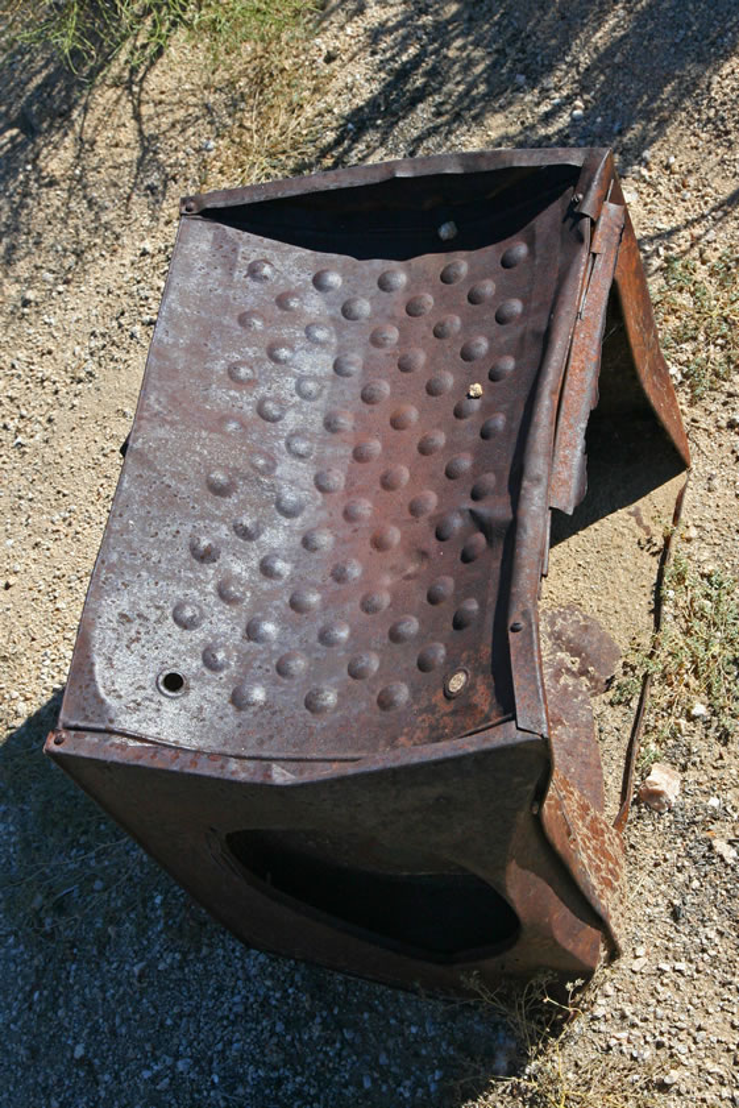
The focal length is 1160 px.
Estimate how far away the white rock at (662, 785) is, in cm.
277.3
